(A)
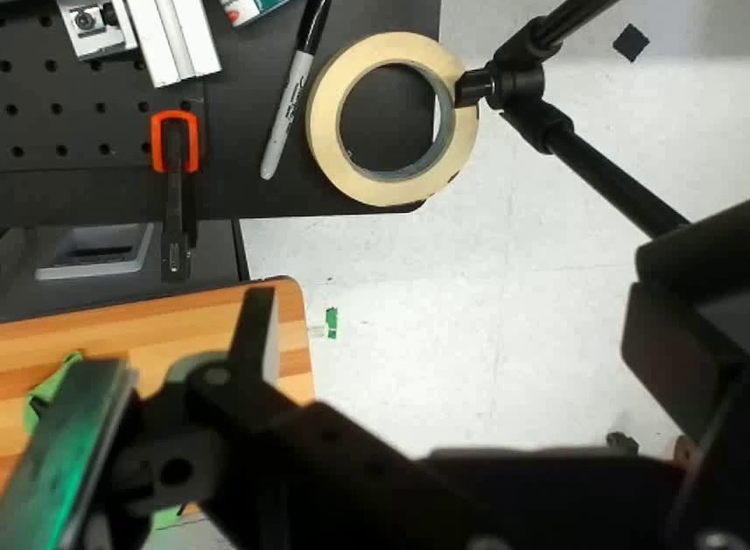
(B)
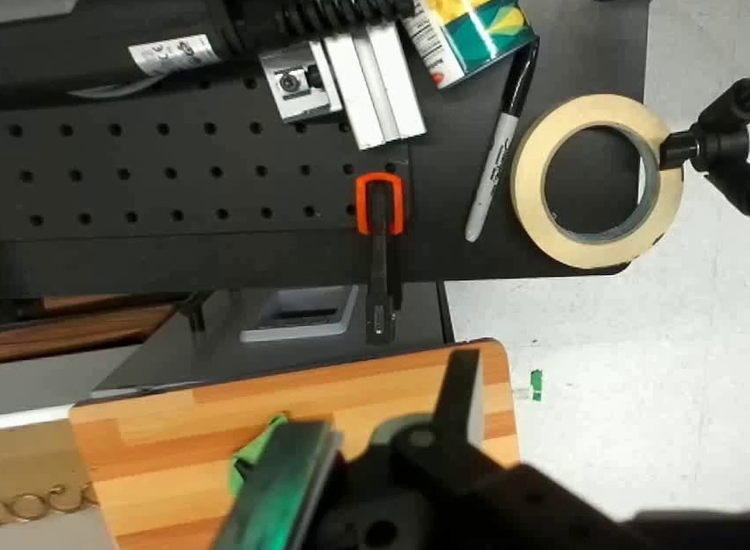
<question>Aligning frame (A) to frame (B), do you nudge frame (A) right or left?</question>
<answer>right</answer>
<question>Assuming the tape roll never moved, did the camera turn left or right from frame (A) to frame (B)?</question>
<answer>left</answer>
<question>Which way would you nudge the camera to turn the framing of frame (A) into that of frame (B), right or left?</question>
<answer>left</answer>
